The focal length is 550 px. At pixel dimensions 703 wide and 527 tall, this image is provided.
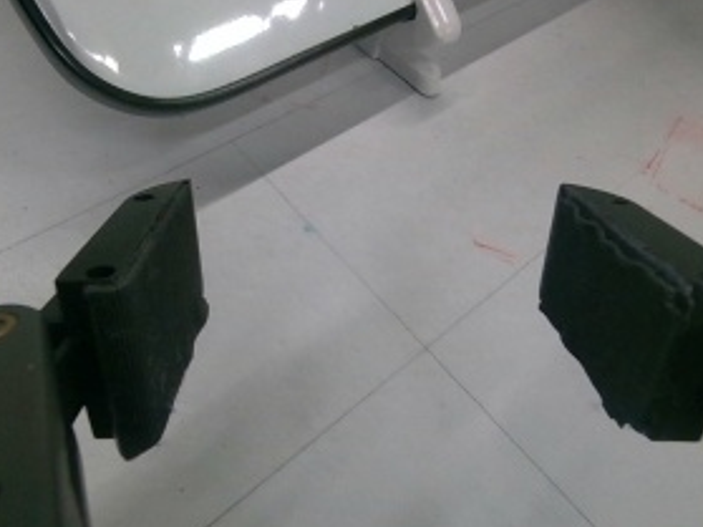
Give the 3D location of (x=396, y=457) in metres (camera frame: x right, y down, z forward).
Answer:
(0.011, 0.048, 0.134)

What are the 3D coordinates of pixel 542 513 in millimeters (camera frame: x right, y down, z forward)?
(46, 61, 132)

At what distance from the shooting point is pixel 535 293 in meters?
0.166

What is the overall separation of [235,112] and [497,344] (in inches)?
4.57

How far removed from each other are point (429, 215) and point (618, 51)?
13.6 cm

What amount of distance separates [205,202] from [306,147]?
0.040 meters

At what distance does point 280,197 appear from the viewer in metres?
0.172

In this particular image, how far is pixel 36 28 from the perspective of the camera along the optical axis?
0.419ft

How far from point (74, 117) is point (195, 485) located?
0.127 meters

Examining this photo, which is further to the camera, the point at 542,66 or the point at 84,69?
the point at 542,66

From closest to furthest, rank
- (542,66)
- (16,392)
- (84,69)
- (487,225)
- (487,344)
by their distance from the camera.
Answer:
(16,392)
(84,69)
(487,344)
(487,225)
(542,66)

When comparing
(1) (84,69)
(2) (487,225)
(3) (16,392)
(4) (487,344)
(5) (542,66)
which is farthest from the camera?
(5) (542,66)

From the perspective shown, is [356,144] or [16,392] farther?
[356,144]

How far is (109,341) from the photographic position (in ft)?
0.245

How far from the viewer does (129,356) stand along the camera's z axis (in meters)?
0.076

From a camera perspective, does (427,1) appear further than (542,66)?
No

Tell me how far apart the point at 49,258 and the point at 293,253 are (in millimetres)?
68

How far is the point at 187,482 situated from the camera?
0.124 meters

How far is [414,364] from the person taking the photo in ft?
0.487

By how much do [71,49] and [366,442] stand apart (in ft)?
0.391

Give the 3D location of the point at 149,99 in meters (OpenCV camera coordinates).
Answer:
(-0.052, -0.042, 0.140)

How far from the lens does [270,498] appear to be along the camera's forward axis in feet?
0.411

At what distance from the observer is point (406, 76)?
0.207 metres
